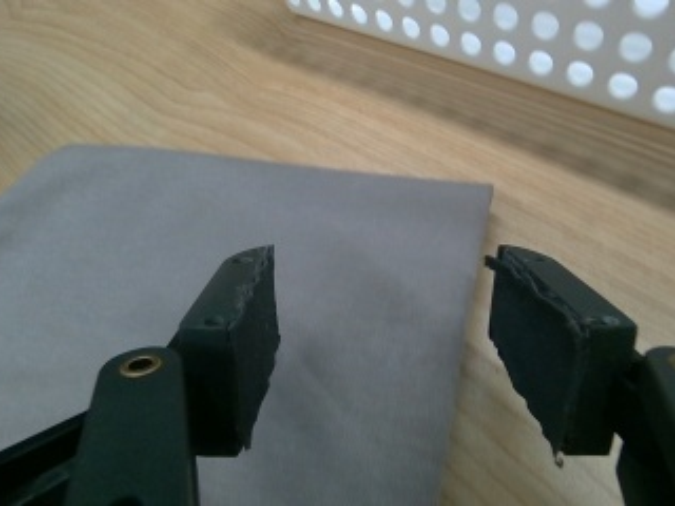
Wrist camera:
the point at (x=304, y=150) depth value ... 19.3 centimeters
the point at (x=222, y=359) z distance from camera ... 7.2 centimeters
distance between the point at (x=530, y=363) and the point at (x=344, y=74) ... 16.3 centimeters
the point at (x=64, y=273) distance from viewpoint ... 17.2 centimeters
